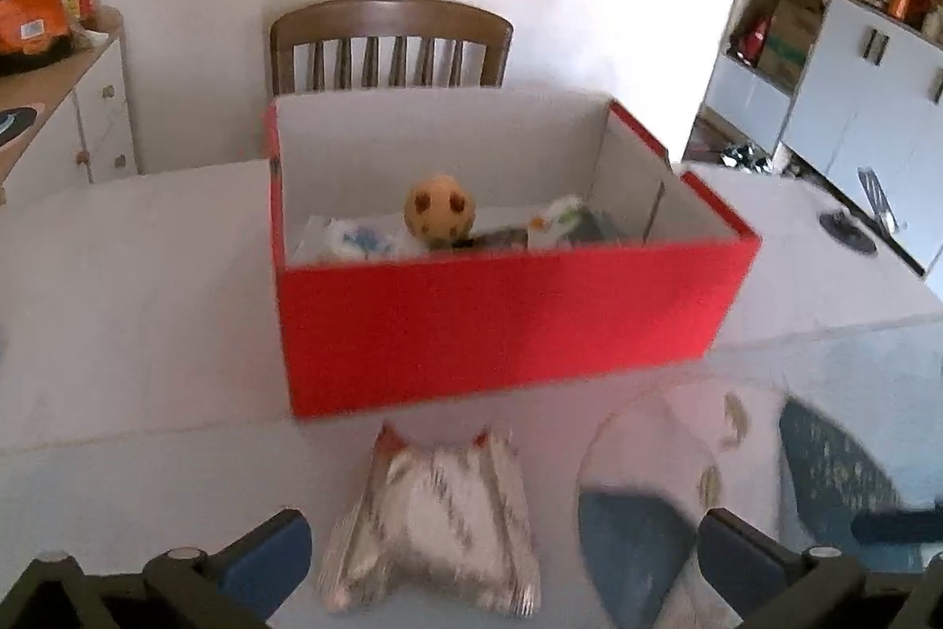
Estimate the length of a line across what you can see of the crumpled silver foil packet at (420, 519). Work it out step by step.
Actual span ≈ 9.2 cm
Opposite edges: (340, 517), (530, 522)
Span in pixels = √((530 - 340)² + (522 - 517)²) = 190 px
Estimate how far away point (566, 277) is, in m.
0.301
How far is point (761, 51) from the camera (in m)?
2.428
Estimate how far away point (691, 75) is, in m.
1.271
